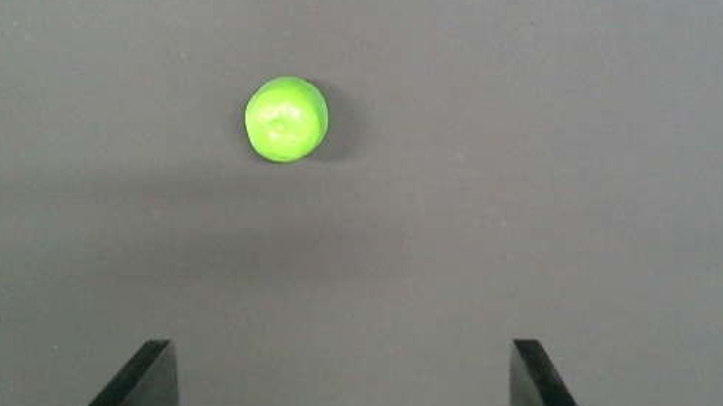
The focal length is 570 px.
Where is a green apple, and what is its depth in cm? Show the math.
Location: (285, 119)
Edges: (286, 77), (286, 162)
Size in the image = 162 - 77 = 85 px
Physical size ~ 7.7 cm
Distance = focal length * physical size / size in the image = 570 * 7.7 / 85 = 51.6 cm
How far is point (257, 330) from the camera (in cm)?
62.9
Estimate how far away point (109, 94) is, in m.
0.564
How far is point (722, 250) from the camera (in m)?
0.597
